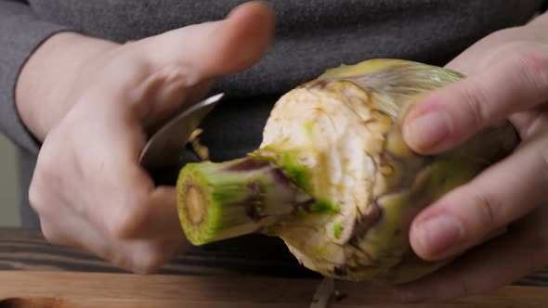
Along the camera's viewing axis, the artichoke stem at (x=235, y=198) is 36.6 cm out.
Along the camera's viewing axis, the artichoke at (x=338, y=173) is 38.5 cm out.
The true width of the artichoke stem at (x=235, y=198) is 2.8 cm.
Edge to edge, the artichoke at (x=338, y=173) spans 8.0 cm.
